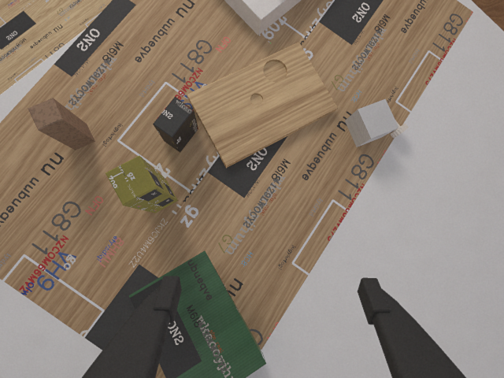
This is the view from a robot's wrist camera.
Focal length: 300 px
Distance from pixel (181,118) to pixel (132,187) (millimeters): 89 mm
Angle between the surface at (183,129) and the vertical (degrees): 1 degree
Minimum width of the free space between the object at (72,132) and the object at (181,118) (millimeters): 70 mm
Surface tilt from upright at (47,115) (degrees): 90 degrees
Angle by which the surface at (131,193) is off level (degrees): 1 degree
